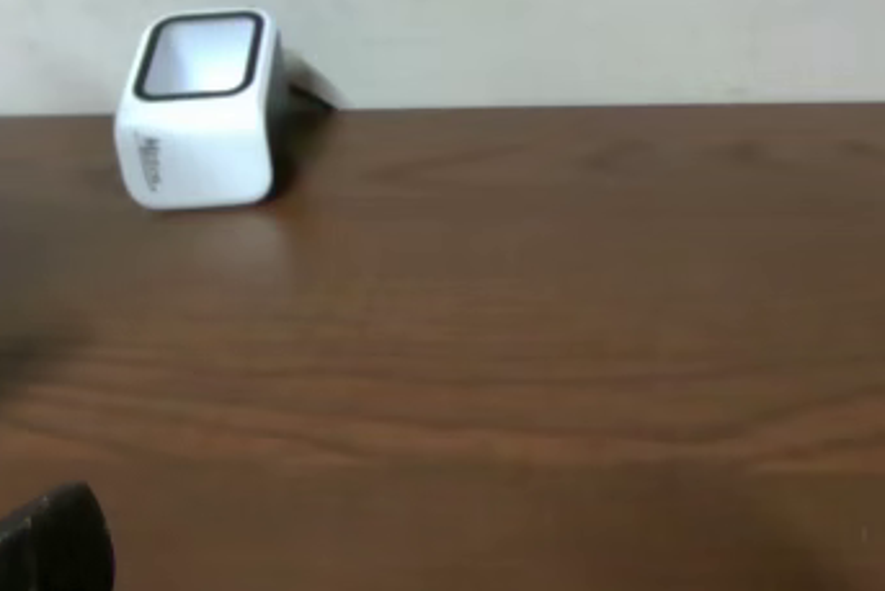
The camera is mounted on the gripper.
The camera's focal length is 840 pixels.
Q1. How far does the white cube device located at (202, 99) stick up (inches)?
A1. 3.4 inches

